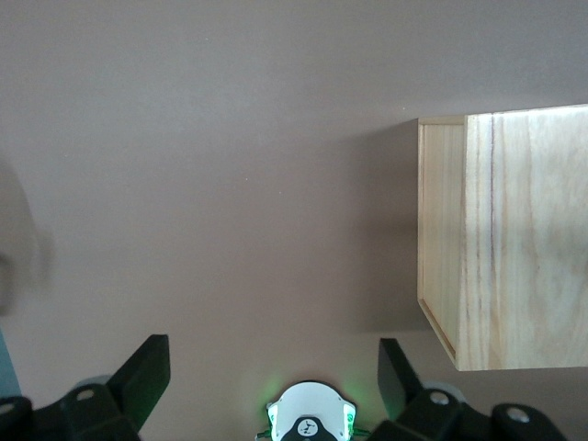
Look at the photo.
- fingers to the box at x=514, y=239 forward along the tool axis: 27.8cm
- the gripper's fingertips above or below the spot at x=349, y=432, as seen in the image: above
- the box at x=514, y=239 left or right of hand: right
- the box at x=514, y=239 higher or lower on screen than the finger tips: higher
